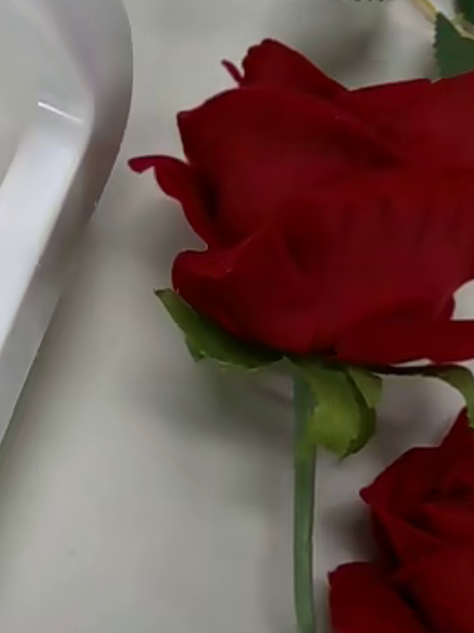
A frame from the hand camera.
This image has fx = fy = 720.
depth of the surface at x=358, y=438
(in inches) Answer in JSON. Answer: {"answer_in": 6}
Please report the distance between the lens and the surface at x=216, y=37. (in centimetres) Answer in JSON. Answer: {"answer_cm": 20}
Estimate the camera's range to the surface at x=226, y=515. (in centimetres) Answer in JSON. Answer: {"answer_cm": 19}
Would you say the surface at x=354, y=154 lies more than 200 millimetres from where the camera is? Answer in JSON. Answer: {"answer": false}
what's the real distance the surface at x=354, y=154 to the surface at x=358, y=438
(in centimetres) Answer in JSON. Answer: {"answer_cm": 6}
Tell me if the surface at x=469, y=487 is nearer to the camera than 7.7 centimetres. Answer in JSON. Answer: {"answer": false}
